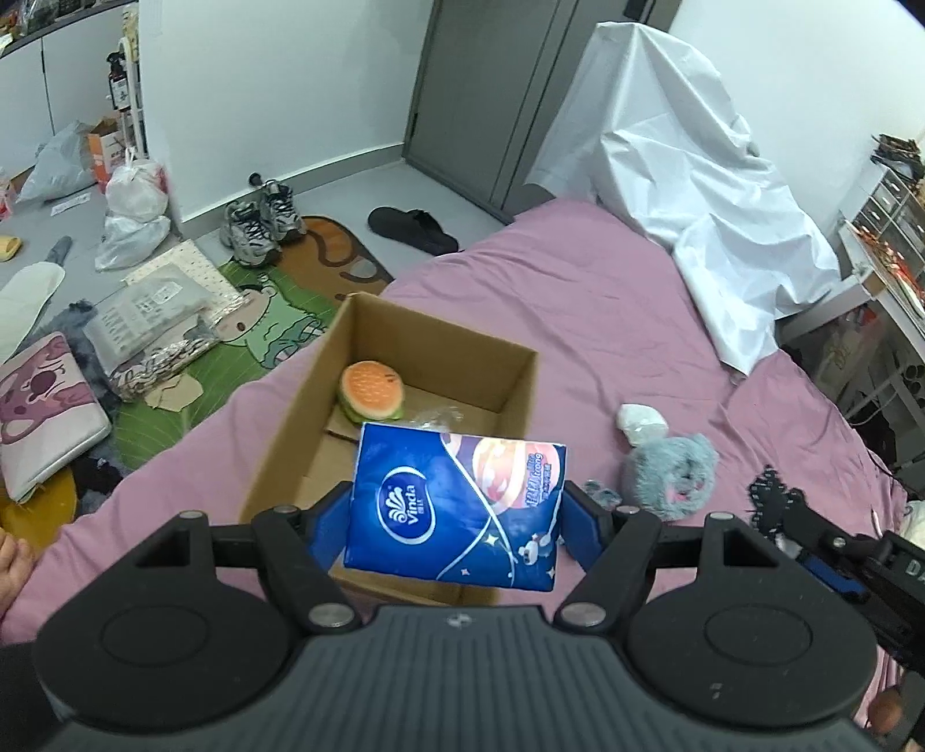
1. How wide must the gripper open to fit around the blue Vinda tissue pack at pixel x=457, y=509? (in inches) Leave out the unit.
2.5
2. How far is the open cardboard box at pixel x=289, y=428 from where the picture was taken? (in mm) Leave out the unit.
261
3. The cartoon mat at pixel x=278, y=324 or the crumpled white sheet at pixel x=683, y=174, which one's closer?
crumpled white sheet
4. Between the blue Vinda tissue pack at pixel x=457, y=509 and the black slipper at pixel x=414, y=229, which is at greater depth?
black slipper
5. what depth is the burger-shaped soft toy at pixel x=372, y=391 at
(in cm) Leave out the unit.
33.6
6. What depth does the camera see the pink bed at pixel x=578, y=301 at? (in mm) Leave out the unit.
508
